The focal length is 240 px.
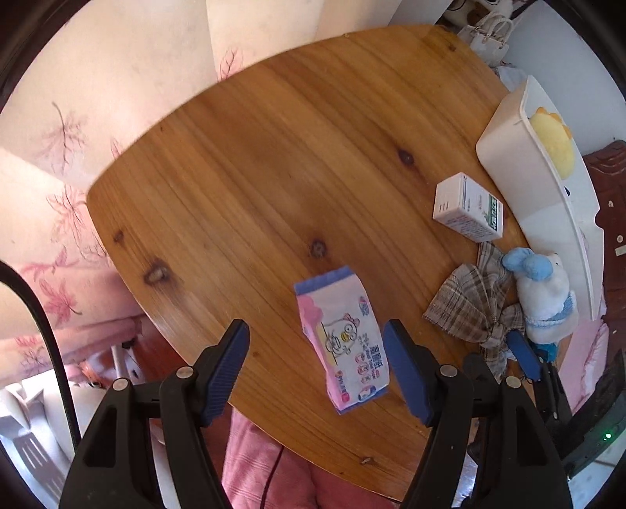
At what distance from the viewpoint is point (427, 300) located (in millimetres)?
175

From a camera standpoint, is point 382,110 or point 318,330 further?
point 382,110

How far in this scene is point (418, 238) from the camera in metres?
0.177

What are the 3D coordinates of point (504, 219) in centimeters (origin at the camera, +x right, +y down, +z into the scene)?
(21.3, -4.7, 20.4)

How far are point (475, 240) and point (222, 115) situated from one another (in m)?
0.242

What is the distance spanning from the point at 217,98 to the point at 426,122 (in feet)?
0.645

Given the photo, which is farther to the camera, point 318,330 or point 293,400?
point 293,400

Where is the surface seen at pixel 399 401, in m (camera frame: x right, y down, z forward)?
(0.071, 0.115, 0.164)

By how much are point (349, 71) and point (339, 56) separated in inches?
1.01

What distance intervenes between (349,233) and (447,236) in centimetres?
9.1

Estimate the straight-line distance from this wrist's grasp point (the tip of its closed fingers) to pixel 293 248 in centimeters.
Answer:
5.3

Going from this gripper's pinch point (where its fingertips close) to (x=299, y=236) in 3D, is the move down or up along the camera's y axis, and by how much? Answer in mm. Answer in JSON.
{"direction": "up", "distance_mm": 51}

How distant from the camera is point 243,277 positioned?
0.151 meters

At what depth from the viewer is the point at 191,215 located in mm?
146

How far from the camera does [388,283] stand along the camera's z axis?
16.9cm

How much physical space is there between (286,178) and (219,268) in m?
0.076

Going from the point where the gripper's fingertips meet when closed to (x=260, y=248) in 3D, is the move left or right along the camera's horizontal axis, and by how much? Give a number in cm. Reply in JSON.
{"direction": "left", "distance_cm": 3.4}

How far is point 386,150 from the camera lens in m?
0.179

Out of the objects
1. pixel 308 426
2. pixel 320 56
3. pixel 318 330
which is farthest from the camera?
pixel 320 56

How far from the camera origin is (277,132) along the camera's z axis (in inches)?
6.41

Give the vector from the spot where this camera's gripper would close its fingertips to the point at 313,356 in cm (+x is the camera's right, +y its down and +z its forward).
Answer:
(0.0, 3.0, 2.4)

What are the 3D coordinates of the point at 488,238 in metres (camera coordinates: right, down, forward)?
(0.153, -0.020, 0.170)

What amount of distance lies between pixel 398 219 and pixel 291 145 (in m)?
0.098

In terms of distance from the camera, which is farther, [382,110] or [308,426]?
[382,110]

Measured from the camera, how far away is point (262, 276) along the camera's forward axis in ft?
0.502

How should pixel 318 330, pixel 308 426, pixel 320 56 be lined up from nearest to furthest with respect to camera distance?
pixel 318 330, pixel 308 426, pixel 320 56

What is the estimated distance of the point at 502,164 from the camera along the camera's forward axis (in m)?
0.176
